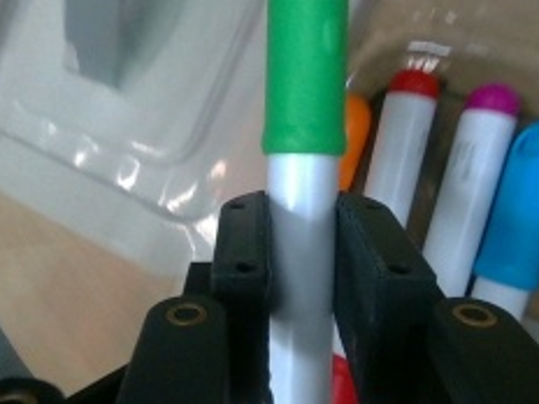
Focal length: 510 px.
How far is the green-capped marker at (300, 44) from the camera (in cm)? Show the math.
Physical size ≈ 1.5 cm
Endpoints: (268, 44), (347, 46)
Size in pixels = √((347 − 268)² + (46 − 44)²) = 79 px
Distance = focal length × physical size / size in pixels = 510 × 1.5 / 79 = 9.7 cm
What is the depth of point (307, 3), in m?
0.10
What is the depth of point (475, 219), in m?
0.14
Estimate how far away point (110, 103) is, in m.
0.20
